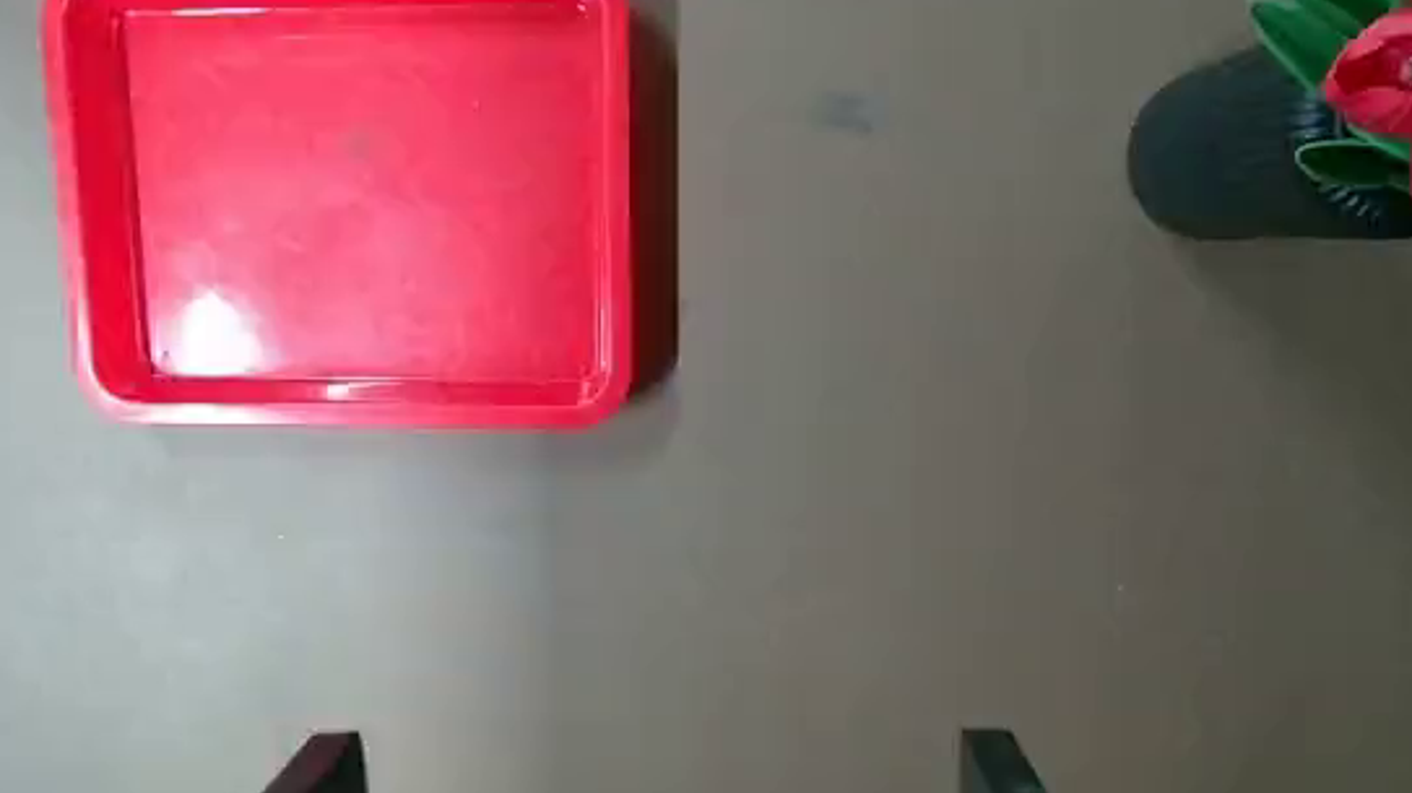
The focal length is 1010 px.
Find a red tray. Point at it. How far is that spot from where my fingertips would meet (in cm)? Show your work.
Where the fingertips would meet: at (671, 739), depth: about 15.6 cm
Red tray: at (344, 162), depth: about 58.8 cm
Forward = object depth - fingertip depth = 58.8 - 15.6 = 43.2 cm
Right of the fingertips: about -21.5 cm
Down from the fingertips: about -18.6 cm
Total distance = sqrt(forward^2 + right^2 + down^2) = sqrt(43.2^2 + (-21.5)^2 + (-18.6)^2) = 51.7 cm
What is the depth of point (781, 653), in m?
0.616
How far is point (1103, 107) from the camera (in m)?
0.559
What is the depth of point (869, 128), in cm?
56.8
